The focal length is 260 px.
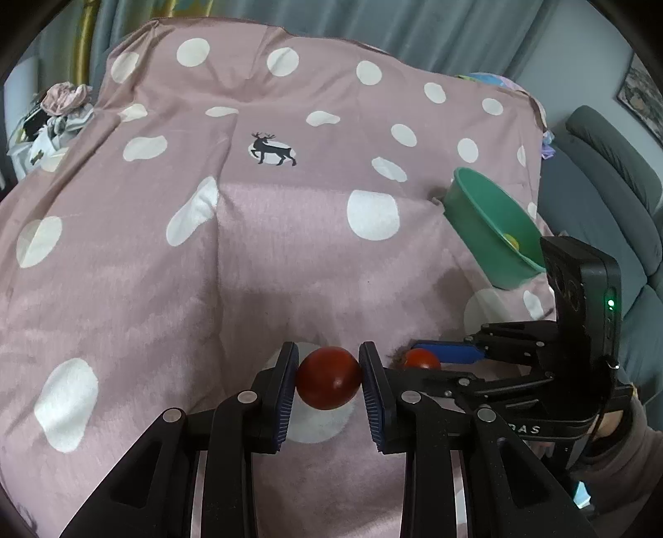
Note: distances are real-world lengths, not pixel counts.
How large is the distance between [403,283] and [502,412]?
0.511ft

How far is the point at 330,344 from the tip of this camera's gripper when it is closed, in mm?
57

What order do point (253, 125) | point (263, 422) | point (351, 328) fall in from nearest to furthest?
point (263, 422) → point (351, 328) → point (253, 125)

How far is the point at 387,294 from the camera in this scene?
22.8 cm

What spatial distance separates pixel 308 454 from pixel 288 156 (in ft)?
1.126

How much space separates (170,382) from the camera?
107 mm

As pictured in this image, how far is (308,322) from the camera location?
0.191m

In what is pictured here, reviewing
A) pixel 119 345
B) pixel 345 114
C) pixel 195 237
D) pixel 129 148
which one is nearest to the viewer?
pixel 119 345

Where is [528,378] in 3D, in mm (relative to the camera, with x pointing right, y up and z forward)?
(123, -60, 114)

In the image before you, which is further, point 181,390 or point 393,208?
point 393,208

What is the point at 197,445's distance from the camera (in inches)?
2.42

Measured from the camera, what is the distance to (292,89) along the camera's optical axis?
415 millimetres

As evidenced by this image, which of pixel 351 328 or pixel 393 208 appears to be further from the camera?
pixel 393 208

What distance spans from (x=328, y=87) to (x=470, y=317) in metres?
0.519

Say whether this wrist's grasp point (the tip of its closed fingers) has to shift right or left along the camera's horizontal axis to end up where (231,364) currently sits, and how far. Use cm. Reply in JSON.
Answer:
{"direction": "left", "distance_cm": 6.2}

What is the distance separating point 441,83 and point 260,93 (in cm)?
48.3

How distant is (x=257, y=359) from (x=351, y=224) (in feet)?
0.535

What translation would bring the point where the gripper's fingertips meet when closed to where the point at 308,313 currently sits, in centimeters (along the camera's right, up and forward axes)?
(-1.5, 1.1, 6.5)

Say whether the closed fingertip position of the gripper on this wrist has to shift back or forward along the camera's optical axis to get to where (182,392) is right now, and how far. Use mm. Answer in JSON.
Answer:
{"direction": "back", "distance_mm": 24}

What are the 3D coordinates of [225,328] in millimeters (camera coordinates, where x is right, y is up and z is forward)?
(-70, -31, 161)

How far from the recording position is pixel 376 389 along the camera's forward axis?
0.279 ft

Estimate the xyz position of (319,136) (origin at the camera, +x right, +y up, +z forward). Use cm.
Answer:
(-1.6, 25.3, 39.1)

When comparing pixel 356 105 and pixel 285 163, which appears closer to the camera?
pixel 285 163

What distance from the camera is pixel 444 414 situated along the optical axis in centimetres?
6.6

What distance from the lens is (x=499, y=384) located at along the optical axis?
0.397 feet

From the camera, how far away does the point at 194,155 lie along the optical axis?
0.262 m

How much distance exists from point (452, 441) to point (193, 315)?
142 mm
